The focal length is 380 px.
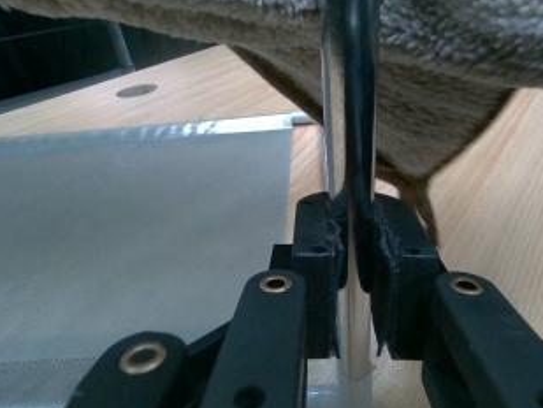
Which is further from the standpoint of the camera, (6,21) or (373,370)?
(6,21)

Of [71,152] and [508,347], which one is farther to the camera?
[71,152]

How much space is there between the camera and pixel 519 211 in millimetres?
209

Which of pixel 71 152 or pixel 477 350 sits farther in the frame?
pixel 71 152

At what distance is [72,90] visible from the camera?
1.613m

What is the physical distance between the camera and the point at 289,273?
0.245ft

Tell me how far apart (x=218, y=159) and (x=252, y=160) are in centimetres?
2.9

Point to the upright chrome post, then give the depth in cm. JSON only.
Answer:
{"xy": [352, 152], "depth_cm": 8.0}

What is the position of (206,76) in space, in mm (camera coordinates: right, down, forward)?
(-85, -171, 522)

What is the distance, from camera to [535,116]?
0.309 metres

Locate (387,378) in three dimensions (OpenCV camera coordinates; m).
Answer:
(0.044, 0.066, 0.138)

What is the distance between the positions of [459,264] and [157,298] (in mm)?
152

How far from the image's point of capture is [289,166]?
0.287 metres

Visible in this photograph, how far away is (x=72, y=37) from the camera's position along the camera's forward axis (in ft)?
5.377

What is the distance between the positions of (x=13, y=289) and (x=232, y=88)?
31.9cm

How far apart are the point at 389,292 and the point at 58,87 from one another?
1.884 meters

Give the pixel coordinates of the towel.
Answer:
(503,36)

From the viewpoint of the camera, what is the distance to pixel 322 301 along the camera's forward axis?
0.078m

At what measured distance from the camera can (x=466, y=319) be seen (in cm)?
5.9
